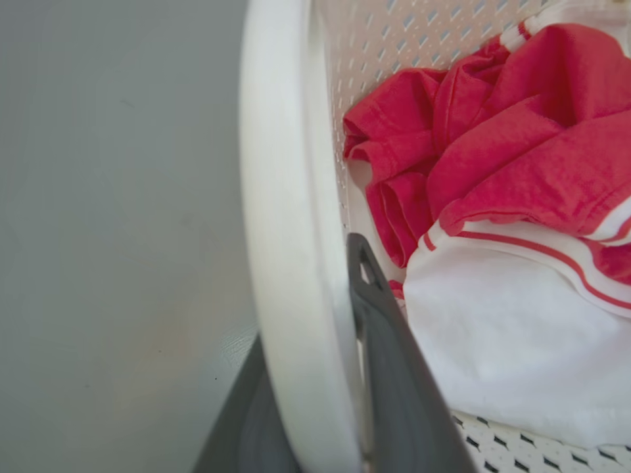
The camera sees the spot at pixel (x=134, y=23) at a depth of 12.8 inches.
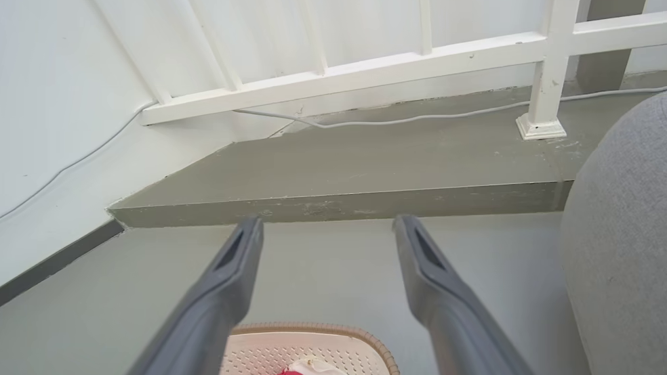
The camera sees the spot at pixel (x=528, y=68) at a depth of 30.4 inches.
